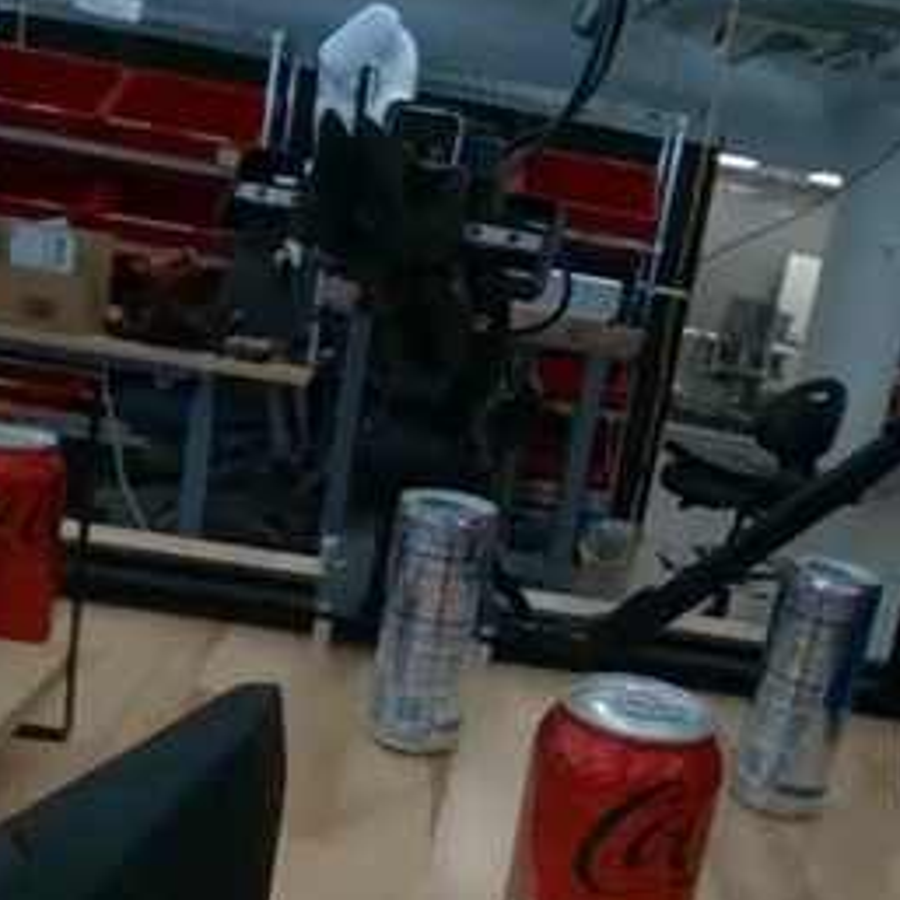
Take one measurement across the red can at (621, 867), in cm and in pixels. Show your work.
True size ≈ 6.1 cm
Edge pixels: (517, 848), (696, 882)
Size in pixels = sqrt((696 - 517)^2 + (882 - 848)^2) = 182 px
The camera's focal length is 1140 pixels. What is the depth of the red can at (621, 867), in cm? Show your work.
Distance = focal length * true size / size in pixels = 1140 * 6.1 / 182 = 38.2 cm
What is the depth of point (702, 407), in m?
4.73
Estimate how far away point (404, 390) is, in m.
0.71
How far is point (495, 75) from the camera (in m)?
4.76
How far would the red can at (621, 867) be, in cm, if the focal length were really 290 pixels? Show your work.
Distance = focal length * true size / size in pixels = 290 * 6.1 / 182 = 9.7 cm
